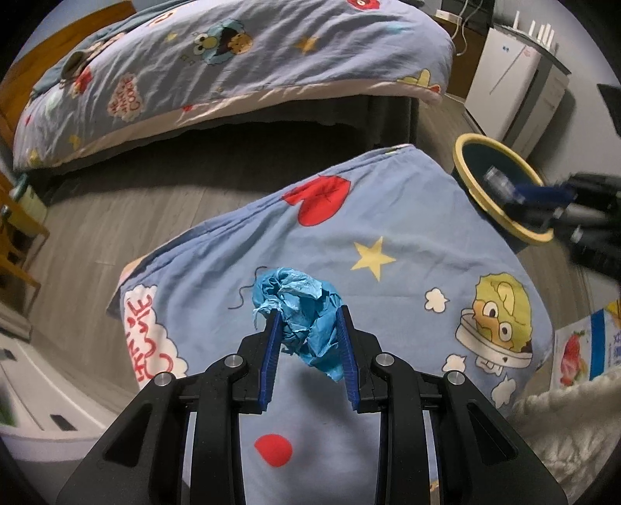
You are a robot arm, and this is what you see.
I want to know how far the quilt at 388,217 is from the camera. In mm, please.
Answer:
approx. 294 mm
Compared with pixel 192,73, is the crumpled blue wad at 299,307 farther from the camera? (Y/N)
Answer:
N
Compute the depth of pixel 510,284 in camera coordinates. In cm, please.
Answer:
approx. 24.5 cm
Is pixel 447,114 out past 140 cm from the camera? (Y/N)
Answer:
N
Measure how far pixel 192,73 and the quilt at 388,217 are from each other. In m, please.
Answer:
approx. 0.551 m
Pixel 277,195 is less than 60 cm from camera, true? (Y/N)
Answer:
Y
